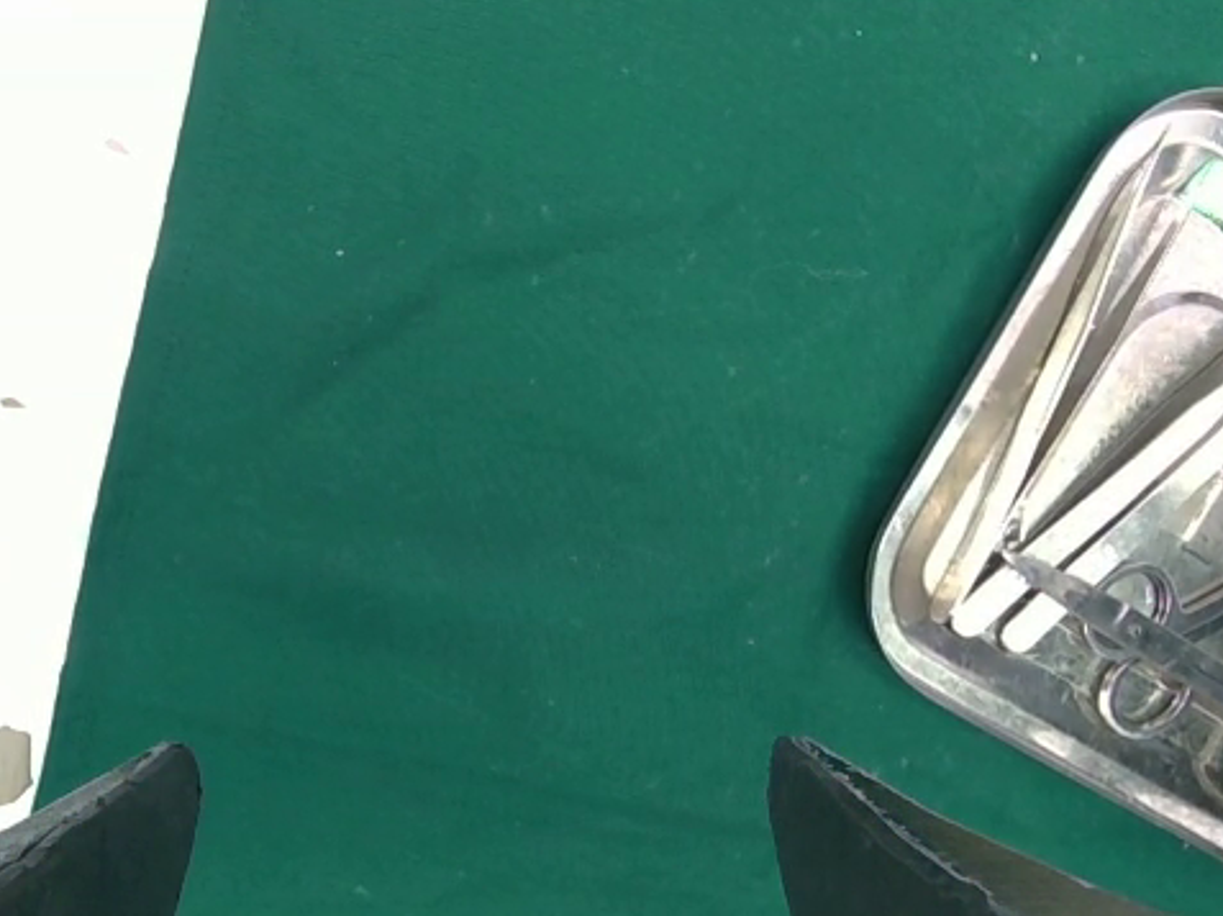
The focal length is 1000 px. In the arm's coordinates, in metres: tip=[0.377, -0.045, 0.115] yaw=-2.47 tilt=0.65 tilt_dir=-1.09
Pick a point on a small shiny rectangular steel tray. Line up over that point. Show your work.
Small shiny rectangular steel tray: at (1106, 570)
Going straight down, the gripper lands at: (442, 611)
Gap right in the image ≈ 0.179 m
Gap up in the image ≈ 0.006 m
Image right, in the arm's axes = (cos(yaw), sin(yaw)) = (cos(-2.47), sin(-2.47)) = (-0.783, -0.622)
Image up, in the arm's axes = (-sin(yaw), cos(yaw)) = (0.622, -0.783)
Move = gap right · image right + gap up · image up = 0.179 · (-0.783, -0.622) + 0.006 · (0.622, -0.783) = (-0.136, -0.116) m
New position = tip + move = (0.377, -0.045) + (-0.136, -0.116) = (0.241, -0.161) m
Distance to move = √((-0.136)² + (-0.116)²) = 0.179 m
Lined up already (within 0.02 m)? 0.179 ≥ 0.02, so no
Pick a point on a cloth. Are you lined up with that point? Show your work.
Cloth: at (578, 293)
Going straight down, the gripper lands at: (442, 611)
Gap right in the image ≈ 0.032 m
Gap up in the image ≈ 0.074 m
Image right, in the arm's axes = (cos(yaw), sin(yaw)) = (cos(-2.47), sin(-2.47)) = (-0.783, -0.622)
Image up, in the arm's axes = (-sin(yaw), cos(yaw)) = (0.622, -0.783)
Move = gap right · image right + gap up · image up = 0.032 · (-0.783, -0.622) + 0.074 · (0.622, -0.783) = (0.021, -0.078) m
New position = tip + move = (0.377, -0.045) + (0.021, -0.078) = (0.398, -0.123) m
Distance to move = √(0.021² + (-0.078)²) = 0.081 m
Lined up (within 0.02 m)? 0.081 ≥ 0.02, so no
